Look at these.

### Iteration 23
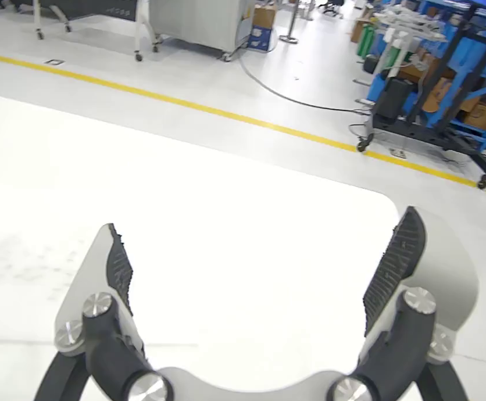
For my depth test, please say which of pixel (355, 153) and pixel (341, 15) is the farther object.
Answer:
Pixel (341, 15).
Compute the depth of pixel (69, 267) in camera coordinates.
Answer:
29 centimeters.

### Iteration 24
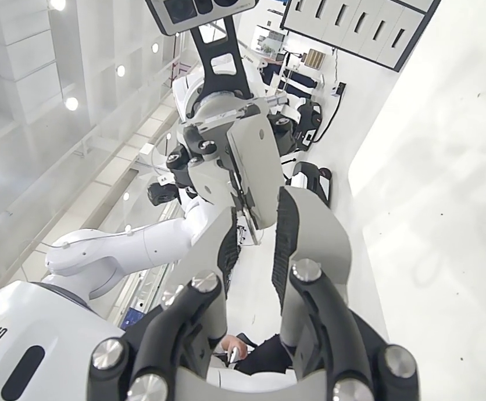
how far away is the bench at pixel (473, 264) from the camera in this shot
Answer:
23 centimeters.
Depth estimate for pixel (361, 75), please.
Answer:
271 centimeters.
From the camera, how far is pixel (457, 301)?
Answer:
24 centimeters.
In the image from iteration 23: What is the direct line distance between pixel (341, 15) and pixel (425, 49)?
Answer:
407 centimeters.
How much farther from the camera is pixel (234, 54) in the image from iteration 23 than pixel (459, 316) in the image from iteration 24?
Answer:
316 centimeters.
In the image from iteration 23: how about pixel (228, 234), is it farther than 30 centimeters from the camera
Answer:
Yes.
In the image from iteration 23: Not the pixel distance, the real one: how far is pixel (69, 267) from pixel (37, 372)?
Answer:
11 centimeters.
